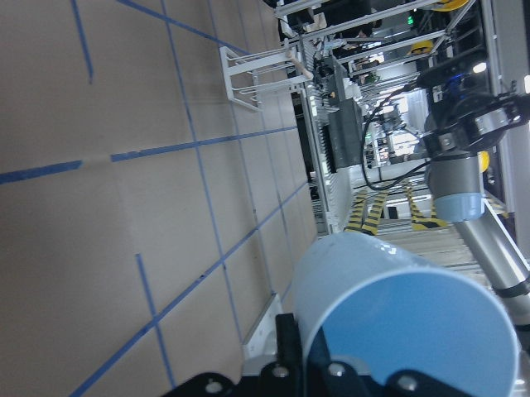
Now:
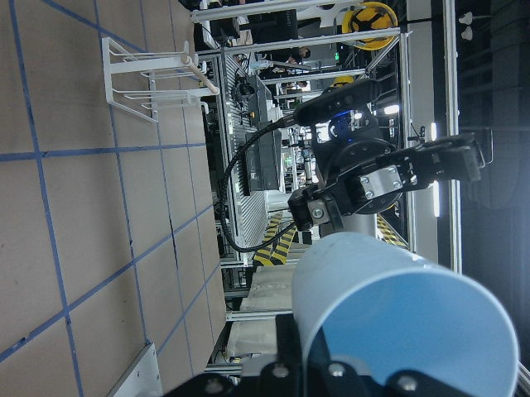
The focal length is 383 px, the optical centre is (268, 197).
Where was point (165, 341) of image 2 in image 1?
[284, 293]
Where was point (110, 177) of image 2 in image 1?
[236, 159]
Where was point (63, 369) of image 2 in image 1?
[225, 301]
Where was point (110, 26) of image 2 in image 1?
[223, 37]
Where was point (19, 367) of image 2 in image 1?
[203, 295]
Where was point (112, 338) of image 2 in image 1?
[250, 285]
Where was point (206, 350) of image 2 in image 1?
hidden
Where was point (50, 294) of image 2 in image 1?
[213, 245]
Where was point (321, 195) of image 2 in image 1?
moved
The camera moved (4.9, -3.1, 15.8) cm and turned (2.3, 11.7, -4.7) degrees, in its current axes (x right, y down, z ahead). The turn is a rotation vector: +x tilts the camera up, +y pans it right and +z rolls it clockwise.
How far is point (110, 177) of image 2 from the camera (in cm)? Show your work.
Match in image 1: (236, 159)
Lens distortion: small
With the camera's turn undone = (236, 159) rotated by (-2.3, -11.7, 4.7) degrees = (158, 167)
Parallax in x = 158 - 110 = 48 px
Pixels from centre = 158 - 268 = -110 px
Depth = (focal length * move right - pixels from centre * move ahead) / parallax = (383 * 4.9 - (-110) * 15.8) / 48 = (1876.7 - (-1738)) / 48 = 3614.7 / 48 = 75.3 cm
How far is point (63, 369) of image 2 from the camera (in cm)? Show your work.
Match in image 1: (225, 301)
Lens distortion: small
With the camera's turn undone = (225, 301) rotated by (-2.3, -11.7, 4.7) degrees = (132, 316)
Parallax in x = 132 - 63 = 69 px
Pixels from centre = 132 - 268 = -136 px
Depth = (focal length * move right - pixels from centre * move ahead) / parallax = (383 * 4.9 - (-136) * 15.8) / 69 = (1876.7 - (-2148.8)) / 69 = 4025.5 / 69 = 58.3 cm
